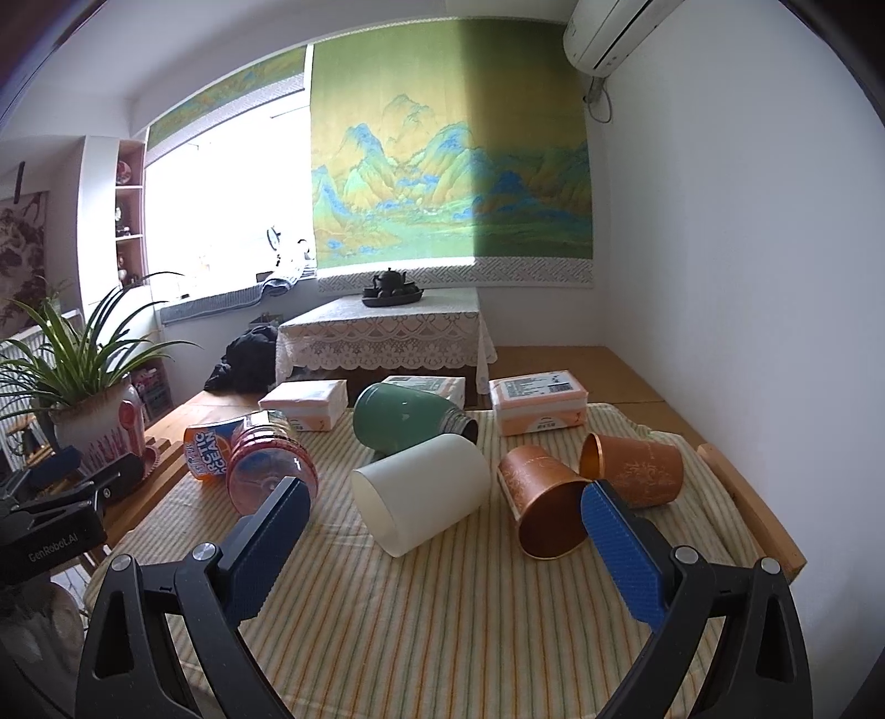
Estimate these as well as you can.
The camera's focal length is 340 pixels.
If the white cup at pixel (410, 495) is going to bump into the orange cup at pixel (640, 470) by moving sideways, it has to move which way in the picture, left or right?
right
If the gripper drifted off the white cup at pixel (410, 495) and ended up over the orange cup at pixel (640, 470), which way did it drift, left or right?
right
